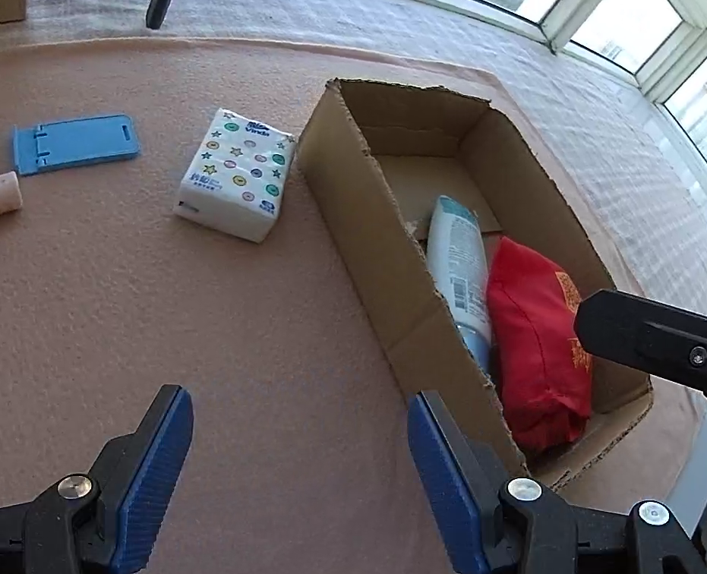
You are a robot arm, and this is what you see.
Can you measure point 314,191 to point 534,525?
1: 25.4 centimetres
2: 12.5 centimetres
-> 1
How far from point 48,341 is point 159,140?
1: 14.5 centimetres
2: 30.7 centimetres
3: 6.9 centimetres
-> 1
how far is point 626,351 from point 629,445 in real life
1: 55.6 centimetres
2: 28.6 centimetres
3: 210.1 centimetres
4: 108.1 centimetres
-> 2
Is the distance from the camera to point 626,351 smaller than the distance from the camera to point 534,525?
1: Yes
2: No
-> 2
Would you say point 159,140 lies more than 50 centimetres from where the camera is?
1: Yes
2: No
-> 2
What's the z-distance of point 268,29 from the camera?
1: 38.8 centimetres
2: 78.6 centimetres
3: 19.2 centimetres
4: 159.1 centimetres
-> 1
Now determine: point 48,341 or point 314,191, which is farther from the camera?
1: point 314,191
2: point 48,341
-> 1
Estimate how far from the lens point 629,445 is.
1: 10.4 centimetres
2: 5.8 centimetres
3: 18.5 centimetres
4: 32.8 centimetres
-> 4
